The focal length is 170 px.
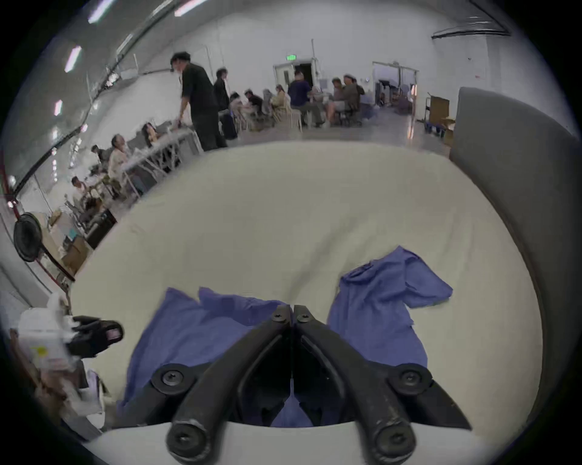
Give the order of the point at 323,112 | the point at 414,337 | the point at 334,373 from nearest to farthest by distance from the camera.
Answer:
the point at 334,373 → the point at 414,337 → the point at 323,112

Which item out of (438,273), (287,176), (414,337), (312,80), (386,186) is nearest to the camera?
(414,337)

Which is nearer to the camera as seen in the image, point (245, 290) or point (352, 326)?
point (352, 326)

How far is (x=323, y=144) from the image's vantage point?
931 mm

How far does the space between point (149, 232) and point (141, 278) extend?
0.245 meters

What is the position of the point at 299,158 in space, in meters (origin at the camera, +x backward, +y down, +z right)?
(-0.799, -0.366, 0.043)

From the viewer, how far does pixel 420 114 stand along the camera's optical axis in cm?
418.1

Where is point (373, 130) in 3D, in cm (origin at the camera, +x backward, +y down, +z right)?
(-316.1, -229.8, 187.0)

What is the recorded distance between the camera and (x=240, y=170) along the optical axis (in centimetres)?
79.1

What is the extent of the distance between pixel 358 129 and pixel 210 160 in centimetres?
352.2

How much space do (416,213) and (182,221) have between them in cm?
79.1

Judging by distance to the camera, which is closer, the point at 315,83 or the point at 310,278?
the point at 310,278

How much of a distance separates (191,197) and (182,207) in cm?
6.5

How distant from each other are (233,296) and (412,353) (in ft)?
1.164

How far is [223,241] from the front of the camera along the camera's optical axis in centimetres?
45.0

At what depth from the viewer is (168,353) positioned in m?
0.237

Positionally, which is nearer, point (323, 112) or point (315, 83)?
point (323, 112)

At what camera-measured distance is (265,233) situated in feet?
1.478

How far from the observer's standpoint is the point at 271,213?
0.508 metres

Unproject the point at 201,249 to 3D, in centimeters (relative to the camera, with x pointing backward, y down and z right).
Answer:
(-44.0, 4.8, -25.2)

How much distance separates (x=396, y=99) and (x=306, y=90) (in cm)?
434.2

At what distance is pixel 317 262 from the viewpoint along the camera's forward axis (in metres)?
0.366

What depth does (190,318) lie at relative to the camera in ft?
0.975
